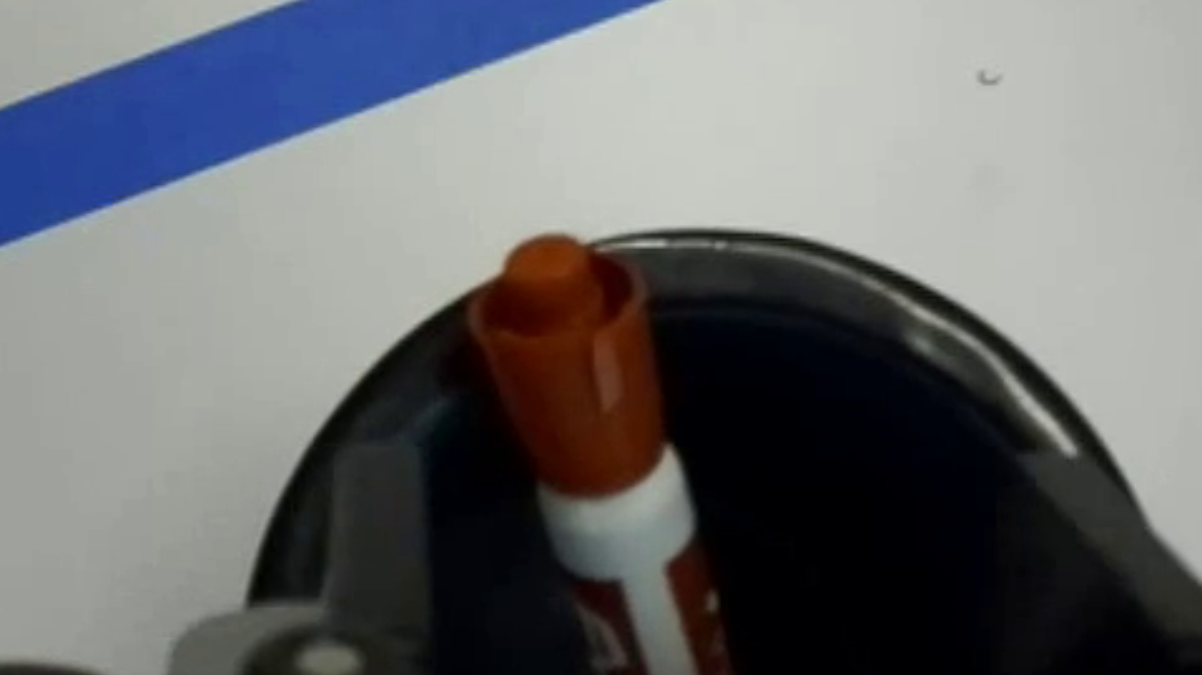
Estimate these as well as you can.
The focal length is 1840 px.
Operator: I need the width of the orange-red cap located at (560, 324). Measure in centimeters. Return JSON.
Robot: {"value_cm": 1.7}
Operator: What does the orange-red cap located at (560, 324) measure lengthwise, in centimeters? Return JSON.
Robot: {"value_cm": 2.9}
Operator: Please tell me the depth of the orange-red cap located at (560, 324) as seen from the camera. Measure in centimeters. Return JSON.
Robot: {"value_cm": 19.2}
